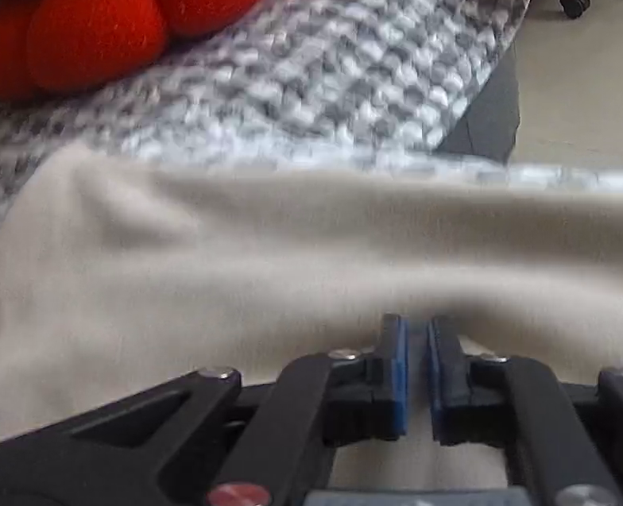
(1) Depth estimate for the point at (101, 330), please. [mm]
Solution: 202 mm
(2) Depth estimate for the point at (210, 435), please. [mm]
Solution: 84 mm
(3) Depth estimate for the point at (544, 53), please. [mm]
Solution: 1045 mm
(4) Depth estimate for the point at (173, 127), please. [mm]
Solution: 376 mm
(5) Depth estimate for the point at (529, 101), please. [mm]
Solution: 955 mm
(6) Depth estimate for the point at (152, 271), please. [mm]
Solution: 214 mm
